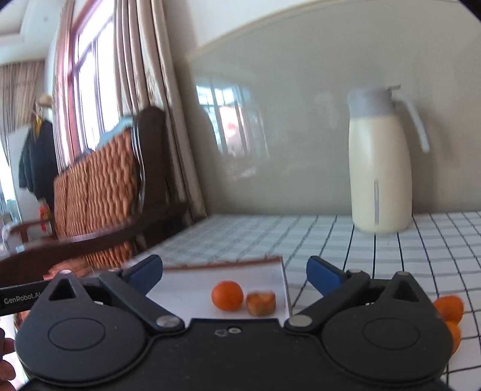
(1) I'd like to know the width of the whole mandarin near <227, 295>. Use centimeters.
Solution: 3.8
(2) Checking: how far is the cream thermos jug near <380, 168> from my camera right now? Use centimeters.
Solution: 32.8
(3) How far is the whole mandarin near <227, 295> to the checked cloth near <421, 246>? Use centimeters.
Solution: 32.1
